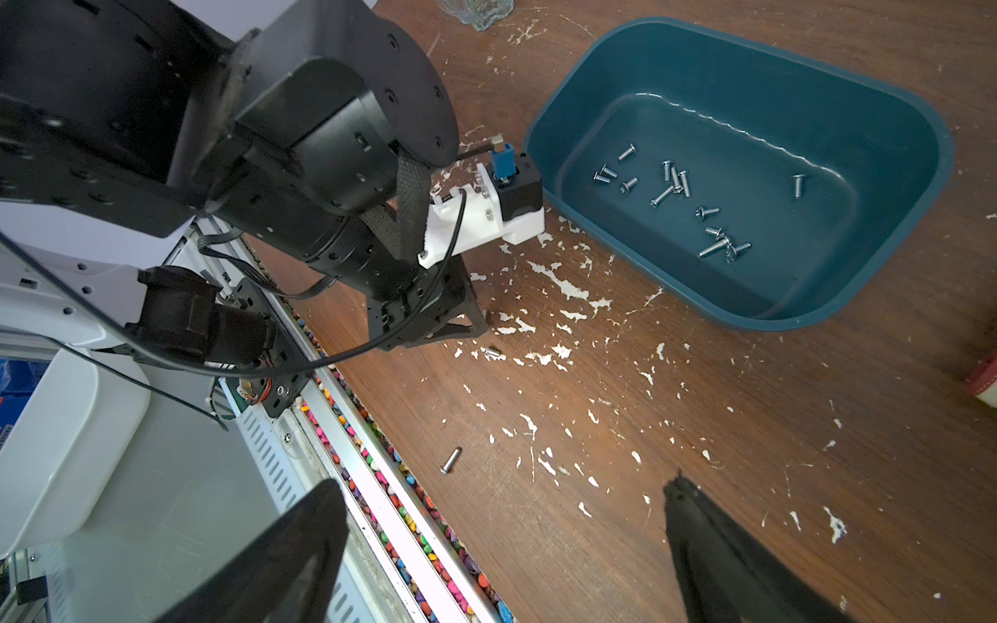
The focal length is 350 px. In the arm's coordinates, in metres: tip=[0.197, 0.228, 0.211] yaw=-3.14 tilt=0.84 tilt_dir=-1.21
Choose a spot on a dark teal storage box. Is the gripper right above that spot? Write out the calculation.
Dark teal storage box: pixel (756, 115)
Going straight down, the gripper lands at: (595, 450)
Error right in the image: about 0.143 m
Error up in the image: about 0.238 m
Image right, in the arm's axes = (cos(yaw), sin(yaw)) = (cos(-3.14), sin(-3.14)) = (-1.000, -0.002)
Image up, in the arm's axes = (-sin(yaw), cos(yaw)) = (0.002, -1.000)
Move = error right * image right + error up * image up = 0.143 * (-1.000, -0.002) + 0.238 * (0.002, -1.000) = (-0.143, -0.238) m
Goal = tip + move = (0.197, 0.228) + (-0.143, -0.238) = (0.054, -0.010) m
Length of the move = sqrt((-0.143)^2 + (-0.238)^2) = 0.278 m
Lined up (within 0.02 m)? 0.278 >= 0.02, so no
